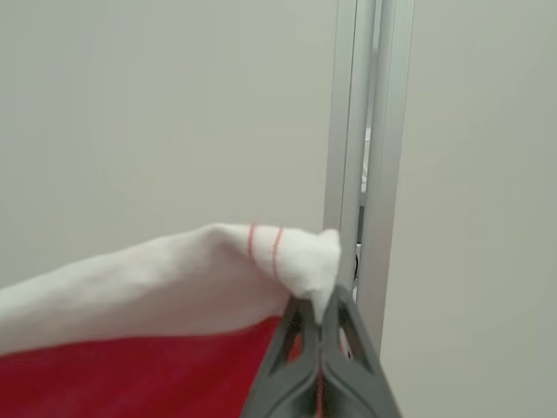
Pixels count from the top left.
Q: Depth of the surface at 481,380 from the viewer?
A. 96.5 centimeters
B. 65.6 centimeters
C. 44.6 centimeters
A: C. 44.6 centimeters
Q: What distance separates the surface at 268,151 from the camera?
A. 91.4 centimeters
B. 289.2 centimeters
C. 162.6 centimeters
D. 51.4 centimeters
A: D. 51.4 centimeters
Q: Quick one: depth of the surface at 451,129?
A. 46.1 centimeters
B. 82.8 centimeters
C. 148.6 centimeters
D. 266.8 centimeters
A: A. 46.1 centimeters
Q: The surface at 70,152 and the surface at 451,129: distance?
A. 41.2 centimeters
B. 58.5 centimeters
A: A. 41.2 centimeters
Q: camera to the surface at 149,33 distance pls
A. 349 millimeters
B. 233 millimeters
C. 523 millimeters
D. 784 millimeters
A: C. 523 millimeters
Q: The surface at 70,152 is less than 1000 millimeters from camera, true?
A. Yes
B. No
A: A. Yes
